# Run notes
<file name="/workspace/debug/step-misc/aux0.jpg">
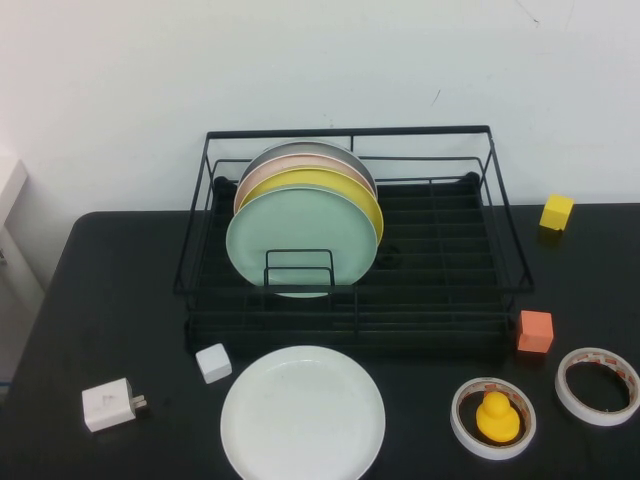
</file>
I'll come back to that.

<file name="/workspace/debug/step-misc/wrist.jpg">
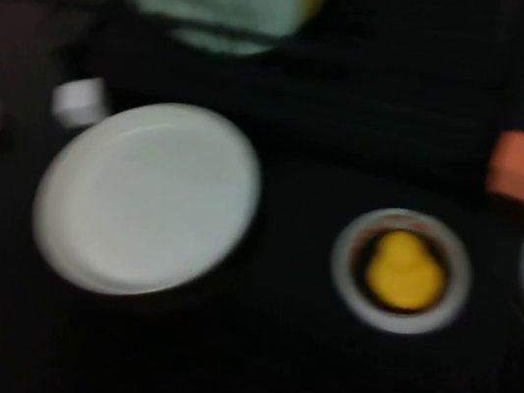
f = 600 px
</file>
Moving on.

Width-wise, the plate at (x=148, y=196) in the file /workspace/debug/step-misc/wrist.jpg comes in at 19.8 centimetres.
